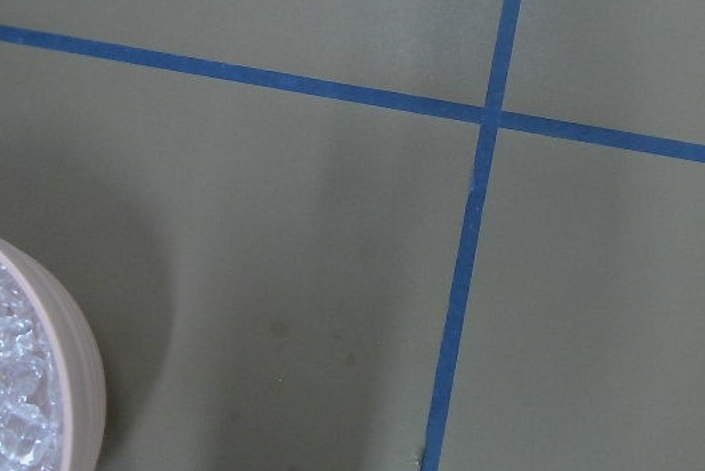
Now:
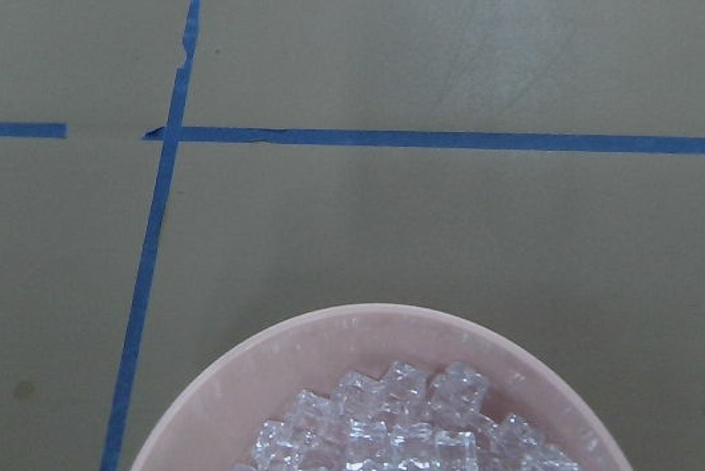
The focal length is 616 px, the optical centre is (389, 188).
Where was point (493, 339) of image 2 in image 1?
out of view
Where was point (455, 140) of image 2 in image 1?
[113, 53]
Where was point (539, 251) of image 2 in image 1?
[166, 169]
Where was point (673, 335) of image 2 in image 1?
[264, 260]
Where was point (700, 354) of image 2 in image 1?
[282, 279]
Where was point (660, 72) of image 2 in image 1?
[318, 13]
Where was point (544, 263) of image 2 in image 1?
[168, 181]
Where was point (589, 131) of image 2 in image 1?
[239, 61]
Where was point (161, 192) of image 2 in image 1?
out of view
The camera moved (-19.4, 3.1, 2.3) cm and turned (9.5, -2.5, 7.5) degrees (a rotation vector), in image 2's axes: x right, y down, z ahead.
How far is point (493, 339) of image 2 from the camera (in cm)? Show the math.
Same point in image 1: out of view, so can't triangulate
Depth ~ 23.5 cm
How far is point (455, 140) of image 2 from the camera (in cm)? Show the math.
Same point in image 1: (113, 53)
Lens distortion: small
Without the rotation = (113, 53) rotated by (-9.5, 2.5, -7.5) degrees = (141, 192)
Parallax in x = 141 - 455 = -314 px
Pixels from centre = 141 - 389 = -248 px
Depth = (focal length * move right - pixels from centre * move ahead) / parallax = (616 * (-19.4) - (-248) * 2.3) / (-314) = (-11950.4 - (-570.4)) / (-314) = -11380 / (-314) = 36.2 cm
